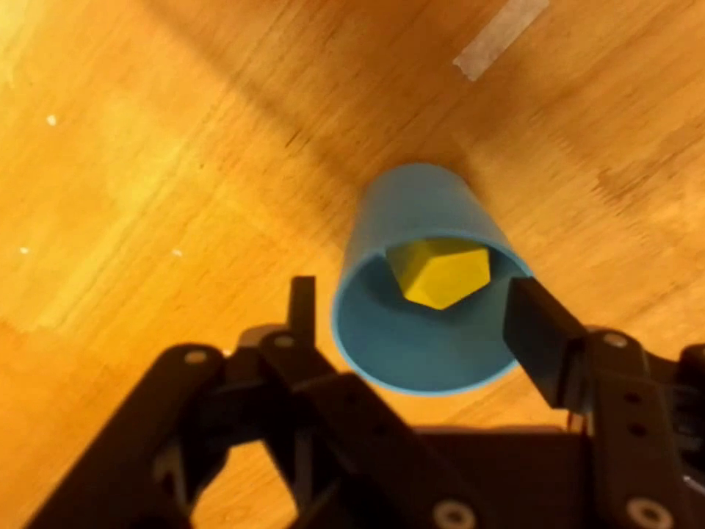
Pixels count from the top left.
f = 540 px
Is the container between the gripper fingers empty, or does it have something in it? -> It has something in it
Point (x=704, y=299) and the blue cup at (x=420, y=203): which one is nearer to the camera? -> The blue cup at (x=420, y=203).
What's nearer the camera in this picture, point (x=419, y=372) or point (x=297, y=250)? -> Point (x=419, y=372).
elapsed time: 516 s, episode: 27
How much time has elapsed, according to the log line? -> The elapsed time is 516 s.
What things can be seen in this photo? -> A blue cup, a yellow block, a black gripper, a wooden surface and a piece of tape
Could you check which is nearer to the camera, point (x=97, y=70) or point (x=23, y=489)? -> Point (x=97, y=70).
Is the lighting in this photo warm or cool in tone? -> The lighting is warm, giving the scene a yellow-orange tone.
